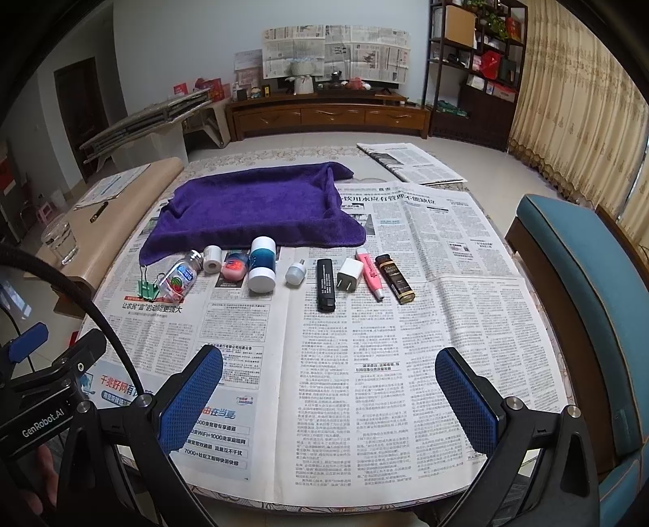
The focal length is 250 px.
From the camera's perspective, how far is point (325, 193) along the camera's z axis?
45.3 centimetres

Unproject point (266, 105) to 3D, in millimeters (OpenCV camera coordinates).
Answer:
(-548, -1509, 1772)

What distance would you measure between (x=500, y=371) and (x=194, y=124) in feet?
8.33

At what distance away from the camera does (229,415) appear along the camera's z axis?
0.22 m

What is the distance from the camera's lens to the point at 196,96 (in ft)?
4.08

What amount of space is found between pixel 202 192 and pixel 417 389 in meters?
0.55

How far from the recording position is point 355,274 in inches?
12.22

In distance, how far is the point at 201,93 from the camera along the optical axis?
50.76 inches

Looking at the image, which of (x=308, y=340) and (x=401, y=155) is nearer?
(x=308, y=340)

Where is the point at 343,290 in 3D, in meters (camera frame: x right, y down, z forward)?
(0.018, 0.017, 0.324)

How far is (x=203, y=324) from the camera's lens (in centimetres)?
29.0

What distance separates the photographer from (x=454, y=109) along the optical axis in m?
1.82

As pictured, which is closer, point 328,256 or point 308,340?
point 308,340

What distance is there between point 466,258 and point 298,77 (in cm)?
211.3

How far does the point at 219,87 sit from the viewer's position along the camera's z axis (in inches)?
64.75

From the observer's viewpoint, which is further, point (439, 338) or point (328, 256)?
point (328, 256)

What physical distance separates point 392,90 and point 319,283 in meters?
2.35

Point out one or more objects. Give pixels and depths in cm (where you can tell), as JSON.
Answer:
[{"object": "purple towel", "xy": [256, 207], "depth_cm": 44.8}, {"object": "teal chair", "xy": [584, 292]}, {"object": "folded newspaper", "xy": [410, 162], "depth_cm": 59.3}, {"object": "water glass", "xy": [60, 239]}]
